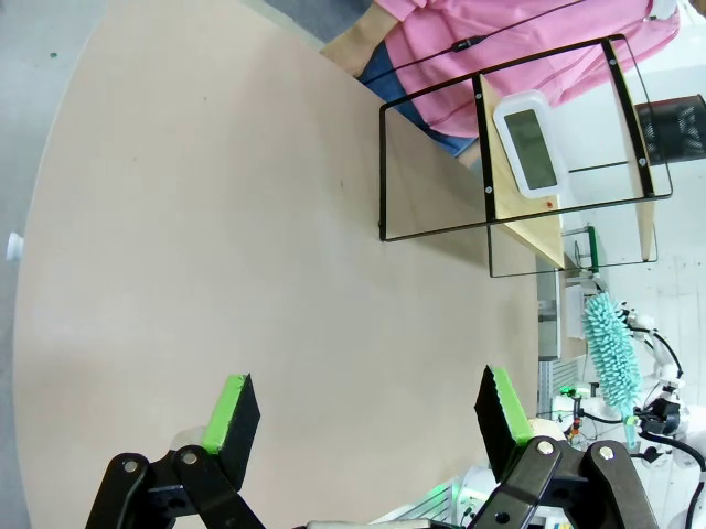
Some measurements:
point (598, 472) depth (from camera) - 8.2 cm
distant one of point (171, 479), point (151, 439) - point (151, 439)
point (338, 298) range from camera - 42.8 cm
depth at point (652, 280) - 240.1 cm
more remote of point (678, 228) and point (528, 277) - point (678, 228)
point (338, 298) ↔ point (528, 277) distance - 87.8 cm
